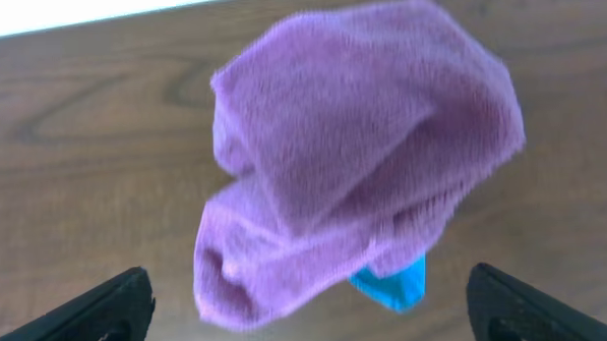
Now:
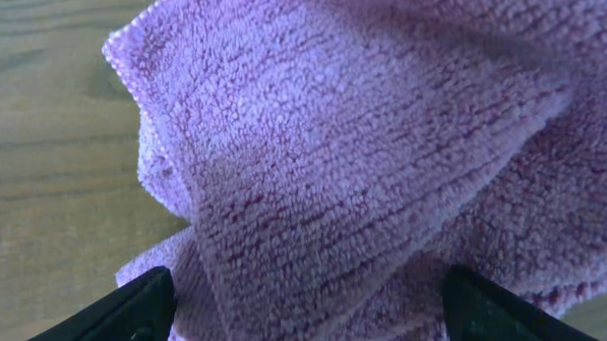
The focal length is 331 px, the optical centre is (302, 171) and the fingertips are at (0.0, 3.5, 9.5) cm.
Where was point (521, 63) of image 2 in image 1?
[410, 89]
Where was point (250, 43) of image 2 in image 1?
[281, 80]
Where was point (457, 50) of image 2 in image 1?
[383, 83]
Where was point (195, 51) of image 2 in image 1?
[255, 82]
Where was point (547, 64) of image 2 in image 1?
[421, 90]
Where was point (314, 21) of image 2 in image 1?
[316, 70]
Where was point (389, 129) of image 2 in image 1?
[351, 120]
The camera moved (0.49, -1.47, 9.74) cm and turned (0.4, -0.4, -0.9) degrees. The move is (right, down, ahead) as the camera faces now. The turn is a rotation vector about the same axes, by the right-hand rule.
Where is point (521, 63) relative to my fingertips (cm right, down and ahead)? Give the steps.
Same point in image 1: (410, 89)
Lens distortion: small
Corrected for the turn = (410, 89) rotated by (-0.4, 0.4, 0.9) degrees = (414, 93)
Shift in x = 414 - 521 = -107 px
Pixels from centre = 414 - 302 = 112 px
Depth = (focal length * move right - pixels from centre * move ahead) / shift = (331 * 0.49 - 112 * 9.74) / (-107) = (162.19 - 1090.88) / (-107) = -928.69 / (-107) = 8.7 cm
Right of the camera = (x - centre x) * depth / focal length = (521 - 302) * 8.7 / 331 = 5.8 cm
Down from the camera = (y - centre y) * depth / focal length = (63 - 171) * 8.7 / 331 = -2.8 cm
From the fingertips = (right, down, depth) - fingertips = (5.8, -2.8, 8.7) - (0.0, 3.5, 9.5) = (5.8, -6.3, -0.8) cm
Would closing now pinch that exact spot? no
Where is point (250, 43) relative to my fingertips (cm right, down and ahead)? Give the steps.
Same point in image 1: (281, 80)
Lens distortion: small
Corrected for the turn = (281, 80) rotated by (-0.4, 0.4, 0.9) degrees = (285, 82)
Shift in y = 82 - 43 = 39 px
Pixels from centre = 82 - 171 = -89 px
Depth = (focal length * move down - pixels from centre * move ahead) / shift = (331 * (-1.47) - (-89) * 9.74) / 39 = (-486.57 - (-866.86)) / 39 = 380.29 / 39 = 9.8 cm
Right of the camera = (x - centre x) * depth / focal length = (250 - 302) * 9.8 / 331 = -1.5 cm
Down from the camera = (y - centre y) * depth / focal length = (43 - 171) * 9.8 / 331 = -3.8 cm
From the fingertips = (right, down, depth) - fingertips = (-1.5, -3.8, 9.8) - (0.0, 3.5, 9.5) = (-1.5, -7.3, 0.3) cm
Would closing now pinch that exact spot? no
